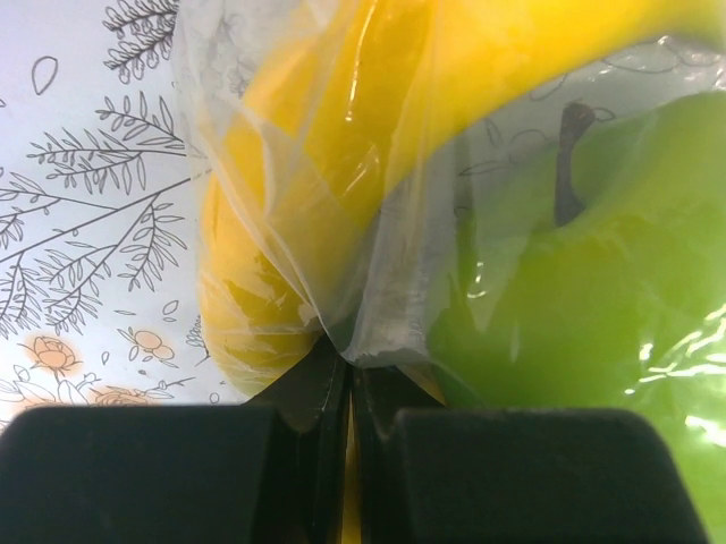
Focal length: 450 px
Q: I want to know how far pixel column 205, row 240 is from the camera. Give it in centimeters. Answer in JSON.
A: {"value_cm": 12.8}
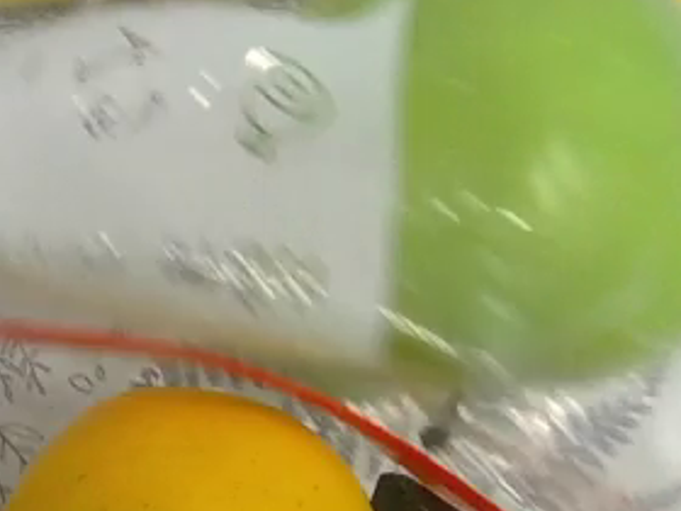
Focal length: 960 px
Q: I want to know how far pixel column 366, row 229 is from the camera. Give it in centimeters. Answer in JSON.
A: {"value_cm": 19.0}
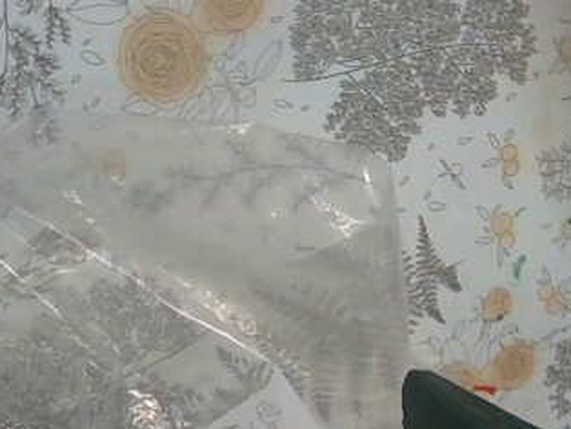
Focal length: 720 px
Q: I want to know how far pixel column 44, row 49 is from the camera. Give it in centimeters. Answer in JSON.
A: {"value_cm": 30.1}
